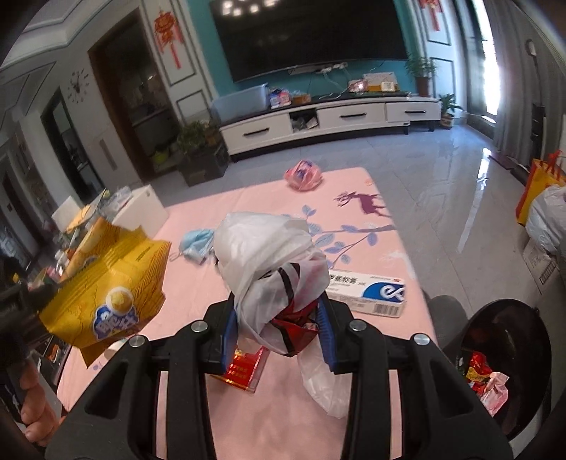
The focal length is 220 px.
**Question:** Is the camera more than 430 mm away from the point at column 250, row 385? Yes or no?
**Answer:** No

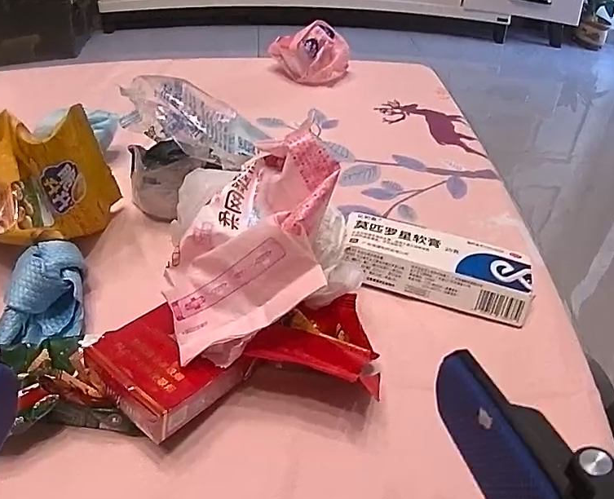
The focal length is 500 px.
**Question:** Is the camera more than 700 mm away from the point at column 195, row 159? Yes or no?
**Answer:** No

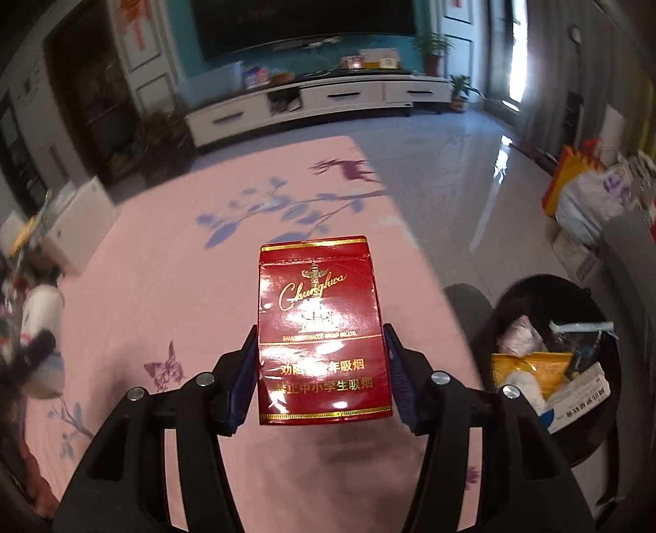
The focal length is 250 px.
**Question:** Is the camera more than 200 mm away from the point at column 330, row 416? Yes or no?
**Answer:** No

